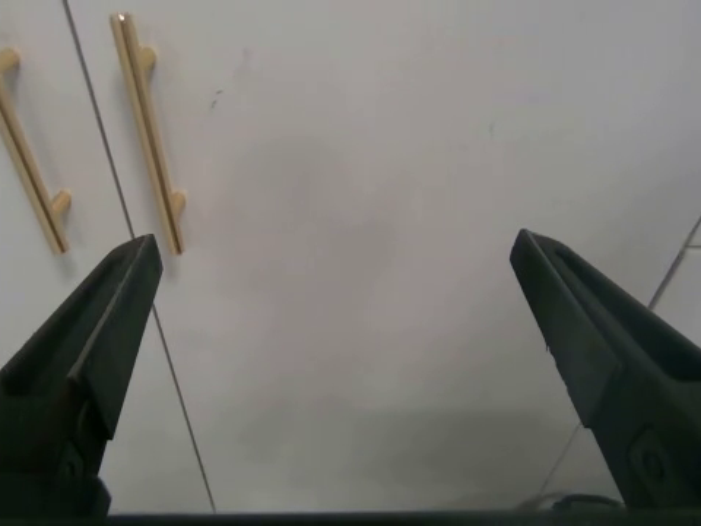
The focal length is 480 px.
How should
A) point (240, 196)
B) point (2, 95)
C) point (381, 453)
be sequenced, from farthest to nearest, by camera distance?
1. point (381, 453)
2. point (240, 196)
3. point (2, 95)

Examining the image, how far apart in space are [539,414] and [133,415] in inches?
16.40

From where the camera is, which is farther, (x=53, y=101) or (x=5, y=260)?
(x=5, y=260)

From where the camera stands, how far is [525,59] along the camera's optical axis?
0.265 metres

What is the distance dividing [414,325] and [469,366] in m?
0.081

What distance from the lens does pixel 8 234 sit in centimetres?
30.9

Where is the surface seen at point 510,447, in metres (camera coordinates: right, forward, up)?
(0.177, 0.544, -0.207)

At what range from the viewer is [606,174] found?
0.317 metres

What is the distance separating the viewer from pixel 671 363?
0.292 feet

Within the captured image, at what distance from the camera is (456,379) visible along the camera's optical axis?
45.1 centimetres

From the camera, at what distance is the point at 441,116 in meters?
0.282

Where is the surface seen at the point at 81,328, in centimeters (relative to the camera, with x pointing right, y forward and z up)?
(-5.3, 8.8, -1.3)

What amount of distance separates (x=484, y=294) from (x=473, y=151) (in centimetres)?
12.6

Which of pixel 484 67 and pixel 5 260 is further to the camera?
pixel 5 260

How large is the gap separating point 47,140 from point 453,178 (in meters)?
0.253

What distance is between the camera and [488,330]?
0.408 metres

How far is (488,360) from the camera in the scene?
1.429 feet

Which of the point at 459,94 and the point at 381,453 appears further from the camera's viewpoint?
the point at 381,453

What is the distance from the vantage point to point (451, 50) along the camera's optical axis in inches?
10.18

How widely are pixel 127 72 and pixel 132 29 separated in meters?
0.020

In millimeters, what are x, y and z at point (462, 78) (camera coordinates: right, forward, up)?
(61, 269, 102)

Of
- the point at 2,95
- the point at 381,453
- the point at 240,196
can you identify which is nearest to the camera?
the point at 2,95

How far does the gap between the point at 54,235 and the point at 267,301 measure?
158 mm
